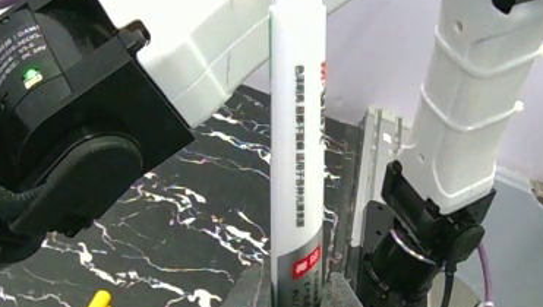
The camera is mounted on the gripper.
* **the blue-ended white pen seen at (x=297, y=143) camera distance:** 115 millimetres
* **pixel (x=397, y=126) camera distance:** 810 millimetres
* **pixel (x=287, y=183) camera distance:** 118 millimetres
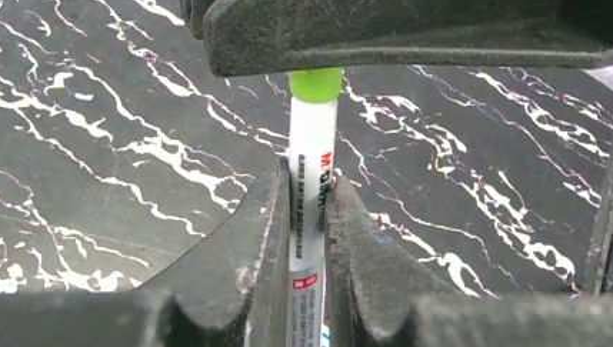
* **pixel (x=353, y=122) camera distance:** 491 millimetres
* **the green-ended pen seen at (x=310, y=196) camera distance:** 135 millimetres
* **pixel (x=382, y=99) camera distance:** 518 millimetres
